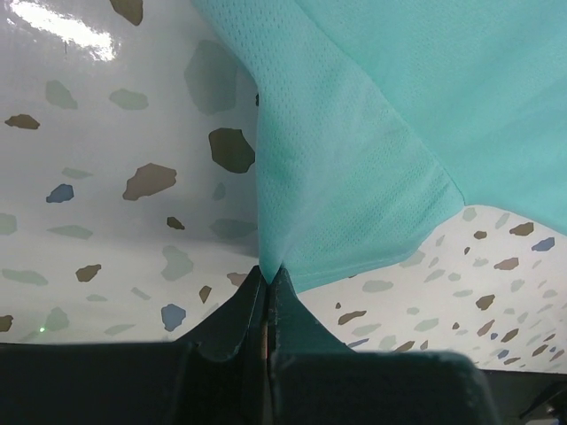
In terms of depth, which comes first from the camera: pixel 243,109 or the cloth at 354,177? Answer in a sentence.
The nearer one is pixel 243,109.
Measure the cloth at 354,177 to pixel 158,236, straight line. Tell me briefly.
About 8.9 centimeters, straight-line.
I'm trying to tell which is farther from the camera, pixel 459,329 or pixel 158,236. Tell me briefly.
Farther: pixel 459,329
